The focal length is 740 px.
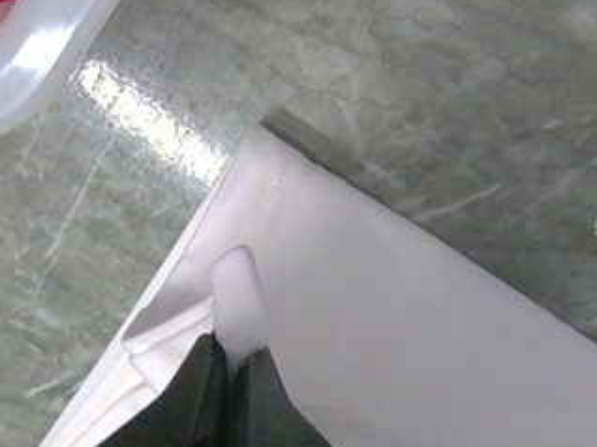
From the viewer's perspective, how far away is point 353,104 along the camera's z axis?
0.222m

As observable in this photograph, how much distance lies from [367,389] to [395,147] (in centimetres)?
8.3

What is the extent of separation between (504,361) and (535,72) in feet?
0.297

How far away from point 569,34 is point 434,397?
0.119 meters

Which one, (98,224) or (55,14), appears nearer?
(55,14)

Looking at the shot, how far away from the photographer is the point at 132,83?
9.02 inches

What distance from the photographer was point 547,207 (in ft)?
0.731

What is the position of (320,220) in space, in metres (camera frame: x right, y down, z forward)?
(0.007, -0.001, 0.232)

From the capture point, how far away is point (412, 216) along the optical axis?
23.0cm

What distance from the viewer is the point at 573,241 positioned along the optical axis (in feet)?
0.737

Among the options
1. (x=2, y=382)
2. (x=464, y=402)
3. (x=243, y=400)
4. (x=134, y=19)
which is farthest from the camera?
(x=2, y=382)

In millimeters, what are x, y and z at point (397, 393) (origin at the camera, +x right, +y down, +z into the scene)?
(33, 58, 247)

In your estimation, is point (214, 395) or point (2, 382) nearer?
point (214, 395)

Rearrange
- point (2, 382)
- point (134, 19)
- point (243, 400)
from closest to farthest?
point (243, 400)
point (134, 19)
point (2, 382)

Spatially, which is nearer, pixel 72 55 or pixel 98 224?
pixel 72 55

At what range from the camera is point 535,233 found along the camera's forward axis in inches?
8.89

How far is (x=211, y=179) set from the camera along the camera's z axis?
0.235 meters

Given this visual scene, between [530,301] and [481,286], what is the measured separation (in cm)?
1.6

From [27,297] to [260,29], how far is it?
4.99 inches

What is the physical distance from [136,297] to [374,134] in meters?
0.099

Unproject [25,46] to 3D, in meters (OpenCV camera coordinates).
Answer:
(-0.044, -0.029, 0.119)

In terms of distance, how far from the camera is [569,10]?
0.205 m

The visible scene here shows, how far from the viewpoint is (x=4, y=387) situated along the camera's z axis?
274mm
